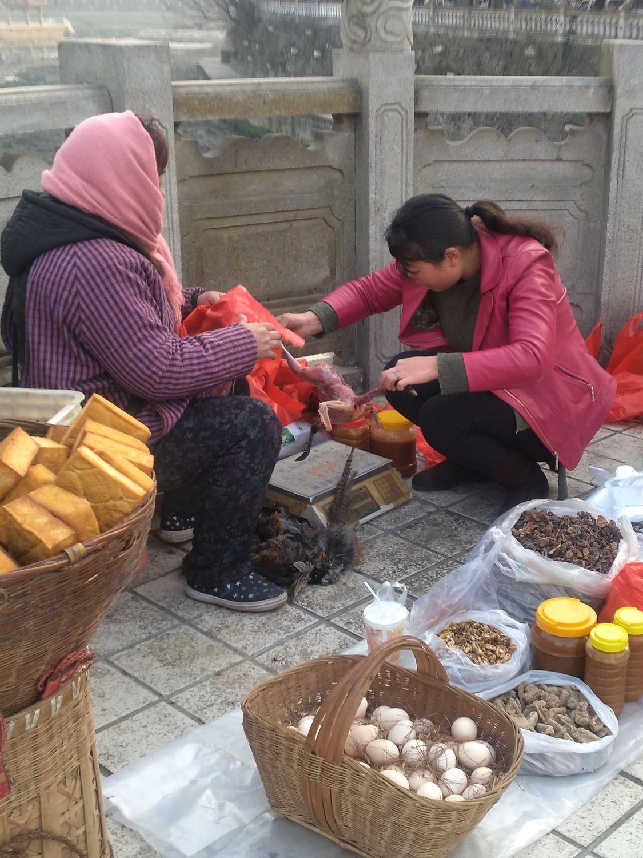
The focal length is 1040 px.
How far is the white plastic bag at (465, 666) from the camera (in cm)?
290.8
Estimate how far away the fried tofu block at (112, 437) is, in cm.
214.6
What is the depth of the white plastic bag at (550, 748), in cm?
266.2
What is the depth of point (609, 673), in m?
2.873
